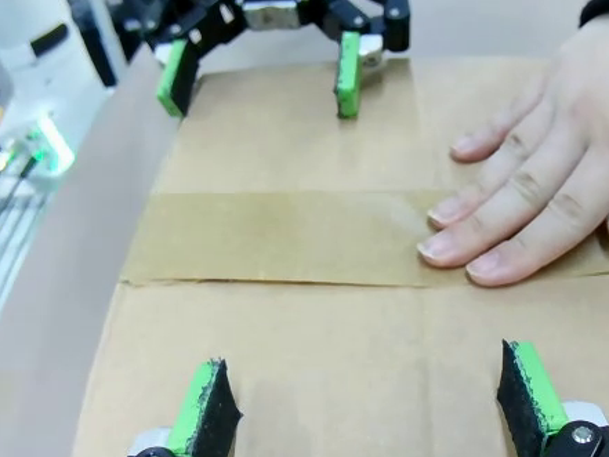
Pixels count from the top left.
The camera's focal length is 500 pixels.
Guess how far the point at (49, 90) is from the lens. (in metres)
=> 0.537 m
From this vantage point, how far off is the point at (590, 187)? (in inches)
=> 7.2 in
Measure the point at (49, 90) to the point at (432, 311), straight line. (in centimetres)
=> 54.9 cm
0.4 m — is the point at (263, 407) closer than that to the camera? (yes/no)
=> Yes
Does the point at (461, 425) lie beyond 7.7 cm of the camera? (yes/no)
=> Yes
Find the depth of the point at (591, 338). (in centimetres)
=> 14.2 cm
